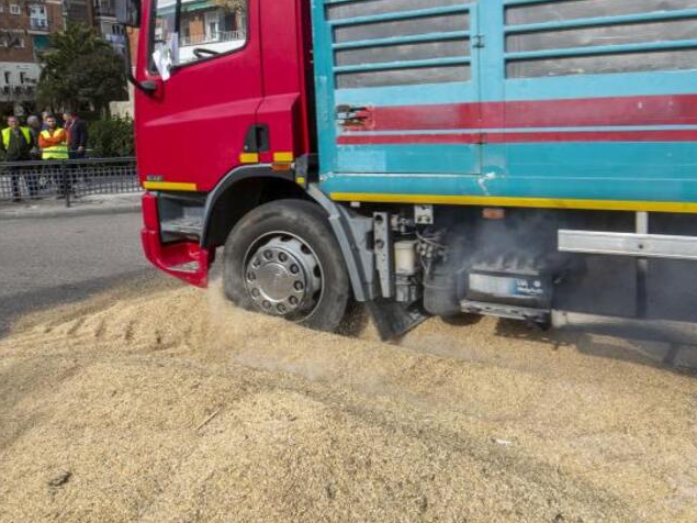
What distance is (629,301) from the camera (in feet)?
10.9

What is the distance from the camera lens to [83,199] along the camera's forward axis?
1305 centimetres

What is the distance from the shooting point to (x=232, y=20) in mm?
4296

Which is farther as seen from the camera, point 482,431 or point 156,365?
point 156,365

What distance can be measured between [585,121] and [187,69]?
9.22 feet

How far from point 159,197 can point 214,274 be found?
1.00 meters

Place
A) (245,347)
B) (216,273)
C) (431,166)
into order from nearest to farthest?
(431,166)
(245,347)
(216,273)

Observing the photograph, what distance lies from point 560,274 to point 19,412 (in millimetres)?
2870

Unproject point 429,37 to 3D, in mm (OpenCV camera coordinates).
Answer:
(421, -1155, 3217)

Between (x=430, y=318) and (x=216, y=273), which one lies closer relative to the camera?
(x=430, y=318)

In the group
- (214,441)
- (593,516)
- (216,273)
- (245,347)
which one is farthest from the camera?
(216,273)

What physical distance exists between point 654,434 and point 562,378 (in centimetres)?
68

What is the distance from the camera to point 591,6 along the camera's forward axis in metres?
2.75

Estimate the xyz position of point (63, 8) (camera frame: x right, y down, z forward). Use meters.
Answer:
(-24.06, -21.64, 55.63)

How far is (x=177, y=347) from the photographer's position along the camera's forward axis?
14.7 ft

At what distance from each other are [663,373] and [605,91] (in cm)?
173

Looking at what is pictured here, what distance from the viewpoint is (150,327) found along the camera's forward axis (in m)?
4.86

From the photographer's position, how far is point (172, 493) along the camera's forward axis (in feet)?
8.43

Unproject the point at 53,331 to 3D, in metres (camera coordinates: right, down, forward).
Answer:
(-2.13, 0.48, 5.03)

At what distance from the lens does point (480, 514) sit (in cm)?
232

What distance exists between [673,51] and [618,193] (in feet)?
2.19

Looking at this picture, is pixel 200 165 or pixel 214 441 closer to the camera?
pixel 214 441

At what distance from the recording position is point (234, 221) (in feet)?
15.5
